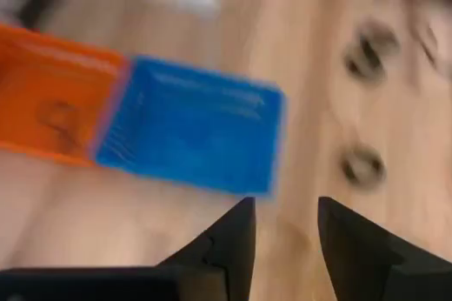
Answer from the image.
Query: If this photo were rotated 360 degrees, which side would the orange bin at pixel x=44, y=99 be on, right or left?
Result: left
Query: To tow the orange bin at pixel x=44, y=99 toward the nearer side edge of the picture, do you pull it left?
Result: yes
